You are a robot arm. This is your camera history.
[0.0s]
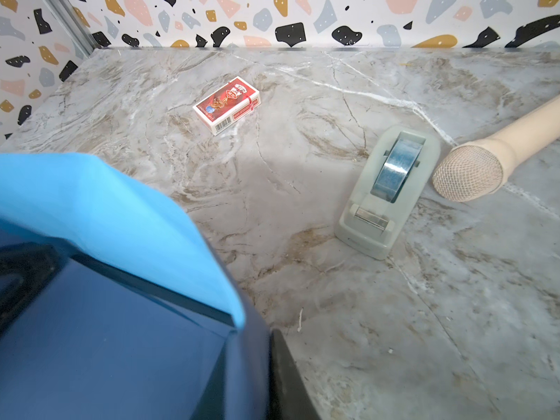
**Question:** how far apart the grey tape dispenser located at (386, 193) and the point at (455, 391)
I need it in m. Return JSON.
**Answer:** {"answer_m": 0.147}

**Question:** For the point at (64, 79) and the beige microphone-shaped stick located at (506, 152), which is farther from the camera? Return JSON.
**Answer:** {"answer": "point at (64, 79)"}

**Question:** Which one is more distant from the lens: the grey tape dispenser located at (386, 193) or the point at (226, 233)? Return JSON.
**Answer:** {"answer": "point at (226, 233)"}

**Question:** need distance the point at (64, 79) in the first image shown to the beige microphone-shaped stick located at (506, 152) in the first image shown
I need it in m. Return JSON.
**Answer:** {"answer_m": 0.832}

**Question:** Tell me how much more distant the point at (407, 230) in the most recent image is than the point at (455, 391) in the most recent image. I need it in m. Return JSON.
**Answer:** {"answer_m": 0.060}

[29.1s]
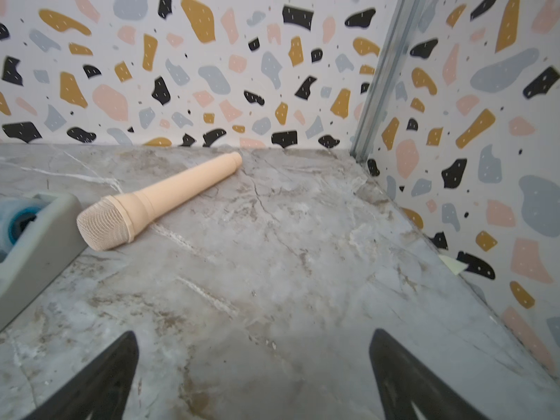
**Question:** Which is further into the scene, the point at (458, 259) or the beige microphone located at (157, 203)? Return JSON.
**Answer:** {"answer": "point at (458, 259)"}

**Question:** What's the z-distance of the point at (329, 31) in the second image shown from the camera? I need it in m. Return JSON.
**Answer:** {"answer_m": 0.416}

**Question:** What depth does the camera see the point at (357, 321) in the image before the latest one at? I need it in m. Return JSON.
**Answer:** {"answer_m": 0.214}

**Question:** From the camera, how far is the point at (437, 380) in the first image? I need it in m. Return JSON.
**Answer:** {"answer_m": 0.192}

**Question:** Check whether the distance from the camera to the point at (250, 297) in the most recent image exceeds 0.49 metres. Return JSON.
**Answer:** {"answer": false}

